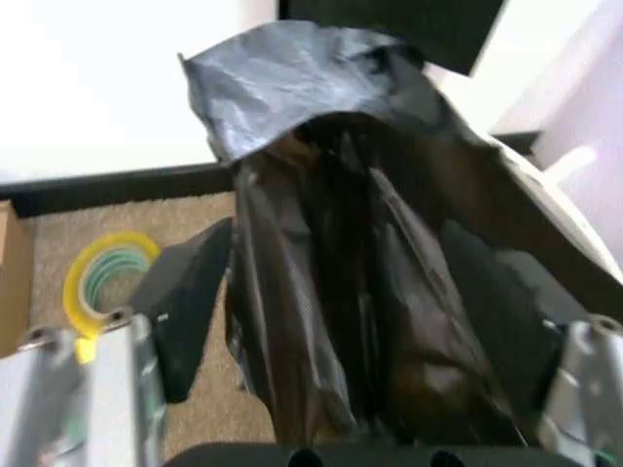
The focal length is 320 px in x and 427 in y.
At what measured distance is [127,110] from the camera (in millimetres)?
421

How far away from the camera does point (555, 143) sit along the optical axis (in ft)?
2.264

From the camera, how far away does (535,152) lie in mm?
736

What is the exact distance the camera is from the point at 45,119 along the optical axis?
1.314 feet

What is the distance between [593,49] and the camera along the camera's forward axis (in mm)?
570

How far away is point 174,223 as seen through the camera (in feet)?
1.672

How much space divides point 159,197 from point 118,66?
175 millimetres

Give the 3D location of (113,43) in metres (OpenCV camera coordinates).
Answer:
(-0.232, -0.167, 0.364)

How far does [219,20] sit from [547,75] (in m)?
0.589

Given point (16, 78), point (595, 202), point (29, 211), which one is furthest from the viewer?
point (595, 202)

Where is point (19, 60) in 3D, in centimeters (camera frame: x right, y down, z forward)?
(-33.0, -14.7, 35.2)

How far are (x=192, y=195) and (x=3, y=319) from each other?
0.867 feet

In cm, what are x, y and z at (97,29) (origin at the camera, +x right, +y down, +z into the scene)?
(-24.1, -17.3, 35.1)

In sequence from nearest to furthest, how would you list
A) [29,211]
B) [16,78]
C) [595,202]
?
[16,78] → [29,211] → [595,202]

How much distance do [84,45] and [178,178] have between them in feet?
0.613

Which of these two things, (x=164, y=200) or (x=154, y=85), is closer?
(x=154, y=85)

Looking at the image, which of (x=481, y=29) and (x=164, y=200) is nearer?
(x=481, y=29)

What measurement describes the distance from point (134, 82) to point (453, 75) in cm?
48.3

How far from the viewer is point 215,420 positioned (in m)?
0.403

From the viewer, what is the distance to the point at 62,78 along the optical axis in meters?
0.374

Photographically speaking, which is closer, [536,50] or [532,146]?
[536,50]

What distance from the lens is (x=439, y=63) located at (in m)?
0.447

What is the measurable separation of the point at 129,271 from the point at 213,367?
0.539 feet
